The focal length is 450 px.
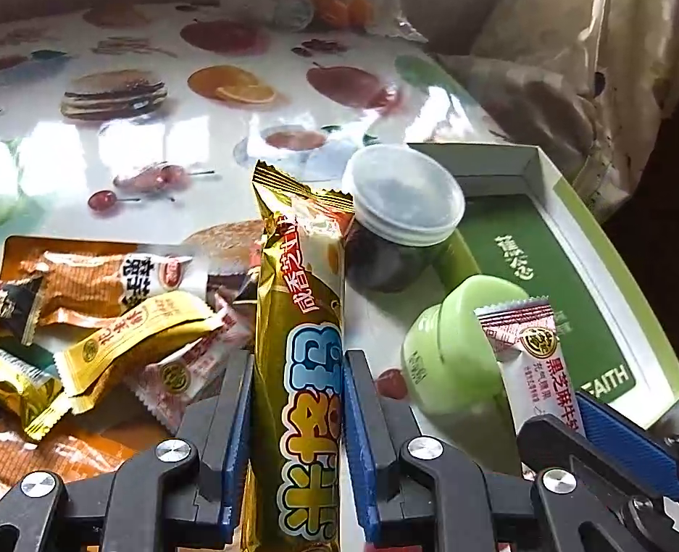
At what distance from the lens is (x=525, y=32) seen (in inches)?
25.78

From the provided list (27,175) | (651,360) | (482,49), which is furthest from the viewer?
(482,49)

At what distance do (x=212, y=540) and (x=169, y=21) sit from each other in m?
0.514

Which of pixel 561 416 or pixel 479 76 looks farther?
pixel 479 76

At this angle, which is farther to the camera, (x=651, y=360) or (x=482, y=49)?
(x=482, y=49)

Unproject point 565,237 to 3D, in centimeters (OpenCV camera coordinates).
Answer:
(19.4, -3.0, 34.6)

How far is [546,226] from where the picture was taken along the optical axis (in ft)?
1.148

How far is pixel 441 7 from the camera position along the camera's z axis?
25.77 inches

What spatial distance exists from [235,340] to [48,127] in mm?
236

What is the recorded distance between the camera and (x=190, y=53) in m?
0.382

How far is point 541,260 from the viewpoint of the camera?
0.322 metres

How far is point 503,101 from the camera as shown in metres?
0.634

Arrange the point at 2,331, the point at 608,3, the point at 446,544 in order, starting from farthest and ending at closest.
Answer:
the point at 608,3, the point at 2,331, the point at 446,544

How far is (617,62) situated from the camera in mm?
535

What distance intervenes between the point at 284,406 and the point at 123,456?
4.61 inches

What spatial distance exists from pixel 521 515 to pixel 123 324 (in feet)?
0.601

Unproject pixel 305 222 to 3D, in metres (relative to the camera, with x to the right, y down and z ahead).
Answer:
(-0.010, -0.015, 0.126)

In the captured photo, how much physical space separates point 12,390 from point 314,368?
0.146 m

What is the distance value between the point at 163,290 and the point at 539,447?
189mm

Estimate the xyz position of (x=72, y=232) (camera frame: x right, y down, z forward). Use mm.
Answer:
(-159, -25, 233)

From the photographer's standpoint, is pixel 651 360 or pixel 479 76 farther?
pixel 479 76

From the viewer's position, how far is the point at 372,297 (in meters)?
0.265

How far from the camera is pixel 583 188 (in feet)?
2.094
